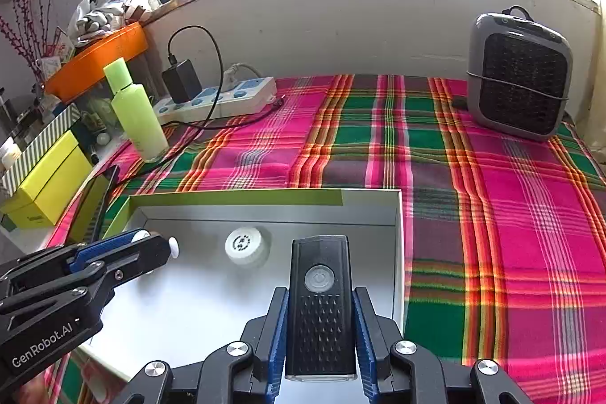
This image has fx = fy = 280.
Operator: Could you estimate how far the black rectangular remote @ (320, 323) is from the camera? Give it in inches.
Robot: approx. 4.1 in
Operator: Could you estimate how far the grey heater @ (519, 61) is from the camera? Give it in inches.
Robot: approx. 6.8 in
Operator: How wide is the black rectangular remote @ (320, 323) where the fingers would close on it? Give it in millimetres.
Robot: approx. 26 mm
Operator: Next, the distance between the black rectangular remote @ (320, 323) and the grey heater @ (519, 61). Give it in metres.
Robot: approx. 0.284 m
